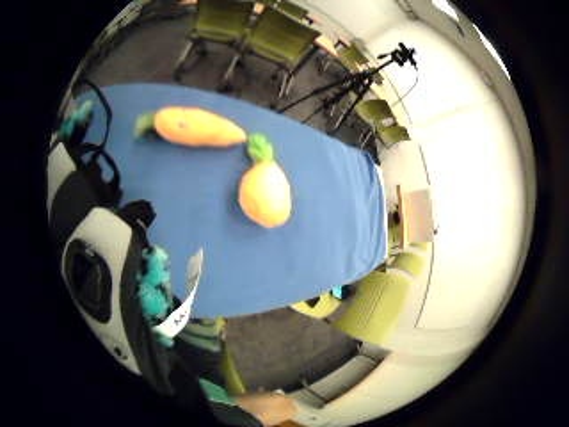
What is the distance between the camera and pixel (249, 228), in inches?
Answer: 9 in
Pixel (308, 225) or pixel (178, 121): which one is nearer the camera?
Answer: pixel (178, 121)
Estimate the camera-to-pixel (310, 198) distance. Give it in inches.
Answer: 13 in
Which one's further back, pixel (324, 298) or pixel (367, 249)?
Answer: pixel (324, 298)
